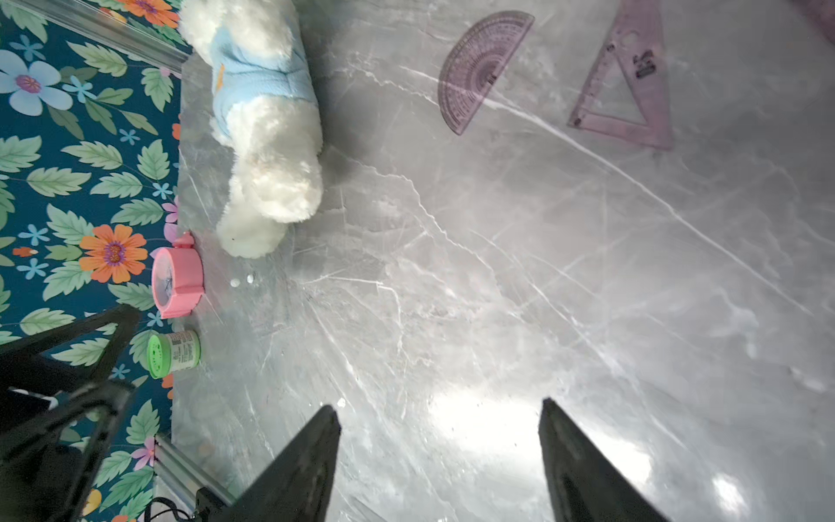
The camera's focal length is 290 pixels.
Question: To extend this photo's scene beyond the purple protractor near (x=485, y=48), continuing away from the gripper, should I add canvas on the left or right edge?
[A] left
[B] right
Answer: [B] right

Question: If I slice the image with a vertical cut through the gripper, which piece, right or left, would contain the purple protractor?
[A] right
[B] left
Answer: [A] right

